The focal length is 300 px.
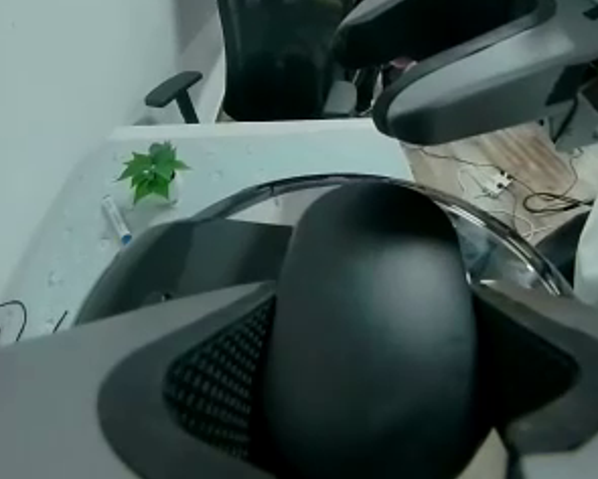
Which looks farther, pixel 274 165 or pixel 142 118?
pixel 142 118

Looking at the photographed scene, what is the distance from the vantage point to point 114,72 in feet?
2.371

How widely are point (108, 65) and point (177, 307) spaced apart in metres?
0.891

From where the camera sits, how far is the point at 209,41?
158.7 cm

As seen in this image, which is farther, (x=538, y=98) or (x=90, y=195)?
(x=90, y=195)

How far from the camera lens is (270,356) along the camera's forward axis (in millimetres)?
97

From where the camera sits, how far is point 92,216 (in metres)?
0.492

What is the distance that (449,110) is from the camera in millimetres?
77

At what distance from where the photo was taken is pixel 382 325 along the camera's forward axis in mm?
89

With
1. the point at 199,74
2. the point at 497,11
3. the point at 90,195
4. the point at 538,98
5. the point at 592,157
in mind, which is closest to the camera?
the point at 538,98

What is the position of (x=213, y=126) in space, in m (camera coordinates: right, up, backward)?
(-0.192, 0.233, -0.641)

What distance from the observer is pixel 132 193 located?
1.689 ft

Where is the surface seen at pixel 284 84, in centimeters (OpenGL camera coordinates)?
(-7.4, 58.0, -107.7)

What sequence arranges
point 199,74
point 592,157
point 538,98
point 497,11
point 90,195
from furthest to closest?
point 592,157 > point 199,74 > point 90,195 > point 497,11 > point 538,98

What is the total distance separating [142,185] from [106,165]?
204 millimetres

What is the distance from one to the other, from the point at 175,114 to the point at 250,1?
0.555 metres

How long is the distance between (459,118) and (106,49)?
919mm

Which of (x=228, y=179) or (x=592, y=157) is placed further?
(x=592, y=157)

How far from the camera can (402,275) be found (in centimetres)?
9.5

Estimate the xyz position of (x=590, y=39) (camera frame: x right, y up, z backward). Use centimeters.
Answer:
(9.6, 6.0, -5.7)

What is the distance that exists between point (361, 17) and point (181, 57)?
1.404 metres

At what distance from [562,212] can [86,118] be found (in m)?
2.057

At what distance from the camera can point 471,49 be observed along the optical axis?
0.073m
